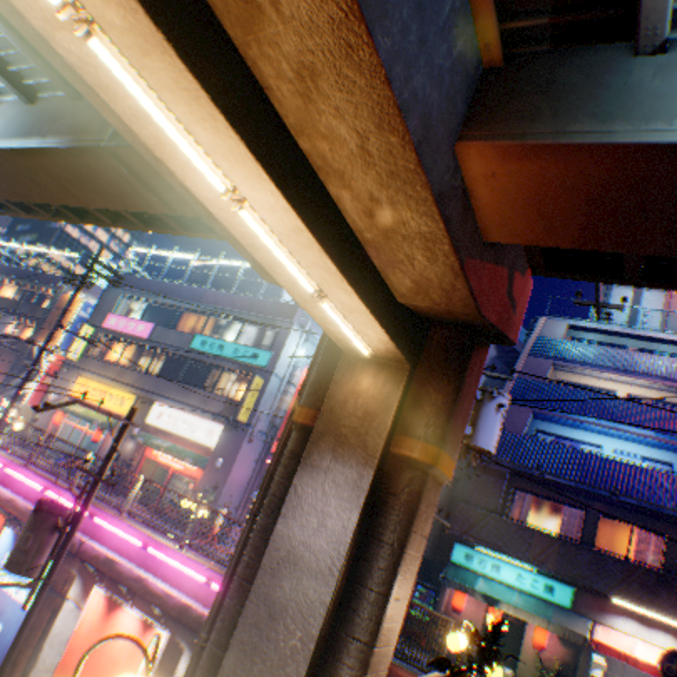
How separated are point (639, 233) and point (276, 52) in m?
4.93

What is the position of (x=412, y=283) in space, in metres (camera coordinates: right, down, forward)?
(1.16, -0.89, 8.46)

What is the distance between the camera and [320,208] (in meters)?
6.78

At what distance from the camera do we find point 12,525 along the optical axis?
51.1 feet

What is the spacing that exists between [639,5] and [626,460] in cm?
1877

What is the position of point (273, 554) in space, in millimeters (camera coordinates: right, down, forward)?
(-1193, 3906, 9845)

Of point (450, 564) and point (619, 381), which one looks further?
point (619, 381)

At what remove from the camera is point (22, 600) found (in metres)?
14.2

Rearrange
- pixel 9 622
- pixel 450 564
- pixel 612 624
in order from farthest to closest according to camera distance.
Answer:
pixel 450 564 > pixel 612 624 > pixel 9 622

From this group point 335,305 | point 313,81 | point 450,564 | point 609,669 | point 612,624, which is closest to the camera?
point 313,81

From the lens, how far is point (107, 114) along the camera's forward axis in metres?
7.05

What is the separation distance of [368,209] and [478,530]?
16.8 m

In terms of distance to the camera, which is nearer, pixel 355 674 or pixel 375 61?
pixel 375 61

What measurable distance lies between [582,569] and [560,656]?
3.43 m

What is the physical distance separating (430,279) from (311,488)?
4596mm

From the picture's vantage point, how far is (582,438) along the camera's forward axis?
23.2 meters

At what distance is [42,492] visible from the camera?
16931 mm

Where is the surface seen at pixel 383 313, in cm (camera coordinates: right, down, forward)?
(75, -43, 893)

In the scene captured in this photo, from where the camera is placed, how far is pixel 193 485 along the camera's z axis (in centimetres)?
2826

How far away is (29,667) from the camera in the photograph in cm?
1406

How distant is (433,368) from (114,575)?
10.1m

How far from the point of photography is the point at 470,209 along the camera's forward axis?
7338mm

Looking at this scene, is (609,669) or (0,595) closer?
(0,595)
